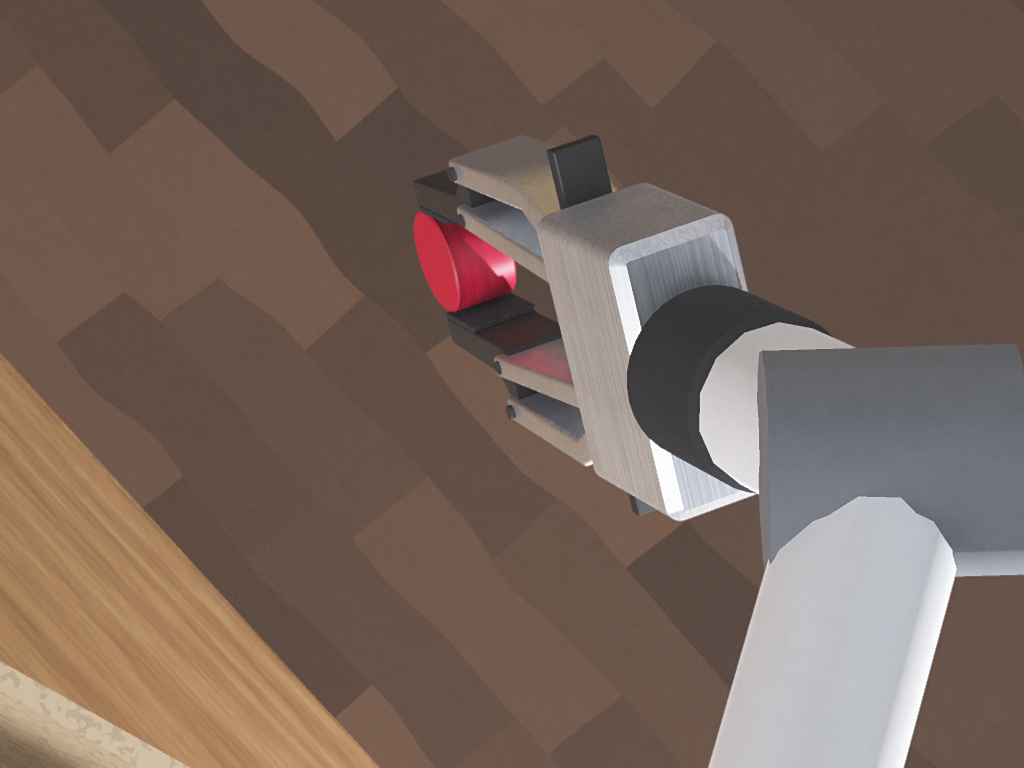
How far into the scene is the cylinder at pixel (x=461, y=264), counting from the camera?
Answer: Roughly 4.6 ft
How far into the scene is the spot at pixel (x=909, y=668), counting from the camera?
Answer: Roughly 3.6 ft
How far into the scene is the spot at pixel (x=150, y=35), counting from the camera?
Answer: Roughly 8.7 ft
